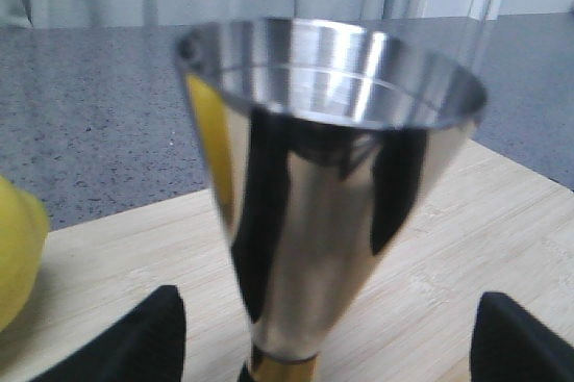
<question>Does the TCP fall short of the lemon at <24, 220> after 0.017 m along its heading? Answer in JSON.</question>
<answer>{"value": true}</answer>
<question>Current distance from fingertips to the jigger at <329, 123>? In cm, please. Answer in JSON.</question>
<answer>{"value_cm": 7.0}</answer>
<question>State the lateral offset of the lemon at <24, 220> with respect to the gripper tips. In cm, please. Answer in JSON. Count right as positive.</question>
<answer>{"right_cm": -8.4}</answer>
